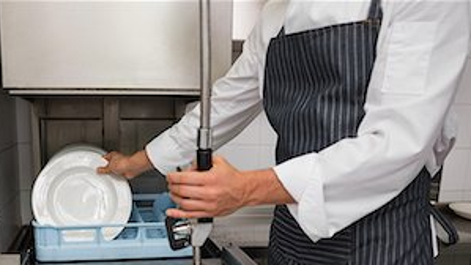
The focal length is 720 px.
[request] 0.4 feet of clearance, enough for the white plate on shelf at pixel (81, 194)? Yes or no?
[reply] No.
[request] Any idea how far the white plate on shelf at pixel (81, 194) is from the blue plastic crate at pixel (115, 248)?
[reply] Roughly 0.6 feet in a straight line.
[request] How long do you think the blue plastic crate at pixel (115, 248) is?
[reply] Somewhere around 1.3 feet.
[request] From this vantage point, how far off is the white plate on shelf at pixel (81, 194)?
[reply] Its depth is about 6.4 feet.
